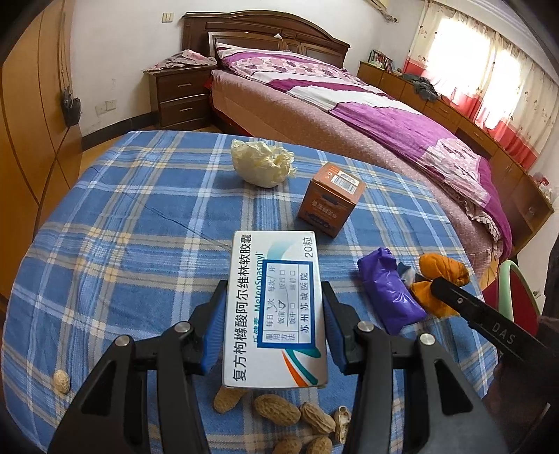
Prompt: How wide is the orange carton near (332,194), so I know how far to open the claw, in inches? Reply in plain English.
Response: The real width of the orange carton near (332,194) is roughly 1.7 in.

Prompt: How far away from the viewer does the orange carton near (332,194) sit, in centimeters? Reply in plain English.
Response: From where the picture was taken, the orange carton near (332,194) is about 17.3 cm away.

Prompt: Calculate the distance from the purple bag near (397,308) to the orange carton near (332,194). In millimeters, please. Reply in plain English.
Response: A string stretched from the purple bag near (397,308) to the orange carton near (332,194) would measure 108 mm.

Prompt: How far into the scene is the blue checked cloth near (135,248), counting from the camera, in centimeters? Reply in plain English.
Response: The z-distance from the camera to the blue checked cloth near (135,248) is 15.5 cm.

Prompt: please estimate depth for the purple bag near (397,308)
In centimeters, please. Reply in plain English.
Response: The purple bag near (397,308) is at a depth of 14.4 cm.

